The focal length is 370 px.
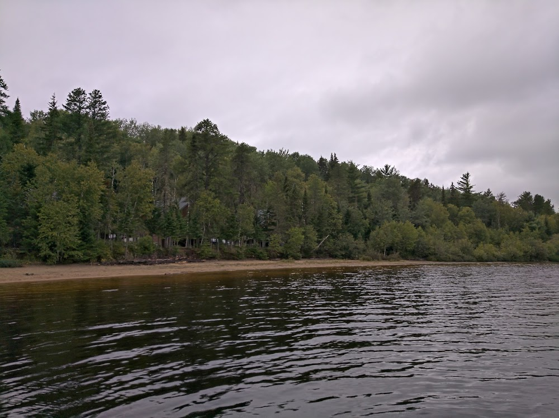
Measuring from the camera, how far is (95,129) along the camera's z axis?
66500 mm

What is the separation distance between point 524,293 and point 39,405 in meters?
36.5

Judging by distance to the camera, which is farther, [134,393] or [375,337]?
[375,337]

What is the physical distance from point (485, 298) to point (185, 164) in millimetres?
57555

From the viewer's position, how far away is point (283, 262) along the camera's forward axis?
7000cm

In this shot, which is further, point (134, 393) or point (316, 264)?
point (316, 264)

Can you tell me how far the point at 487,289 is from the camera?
116ft

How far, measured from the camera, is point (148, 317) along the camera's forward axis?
65.9 ft

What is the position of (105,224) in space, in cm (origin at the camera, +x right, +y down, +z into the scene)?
(-2748, 243, 5878)

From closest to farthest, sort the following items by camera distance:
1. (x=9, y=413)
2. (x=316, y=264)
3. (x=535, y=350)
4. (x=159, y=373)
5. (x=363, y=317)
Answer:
(x=9, y=413) → (x=159, y=373) → (x=535, y=350) → (x=363, y=317) → (x=316, y=264)

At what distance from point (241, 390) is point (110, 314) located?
13.6m

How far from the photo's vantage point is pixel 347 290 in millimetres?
32656

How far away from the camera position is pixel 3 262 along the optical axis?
44.4 metres

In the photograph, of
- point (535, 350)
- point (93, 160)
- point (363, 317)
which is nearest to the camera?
point (535, 350)

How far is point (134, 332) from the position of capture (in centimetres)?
1666

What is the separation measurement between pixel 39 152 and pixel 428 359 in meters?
70.3

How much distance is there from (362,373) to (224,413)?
4.94 metres

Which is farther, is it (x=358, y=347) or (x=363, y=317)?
(x=363, y=317)

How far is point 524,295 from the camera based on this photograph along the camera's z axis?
3139 cm

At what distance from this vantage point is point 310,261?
75312 mm

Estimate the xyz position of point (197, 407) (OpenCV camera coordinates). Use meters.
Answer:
(-1.96, 4.75, 8.94)

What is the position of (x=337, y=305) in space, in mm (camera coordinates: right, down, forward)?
(3839, 6436, 24719)

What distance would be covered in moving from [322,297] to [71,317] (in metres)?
17.0
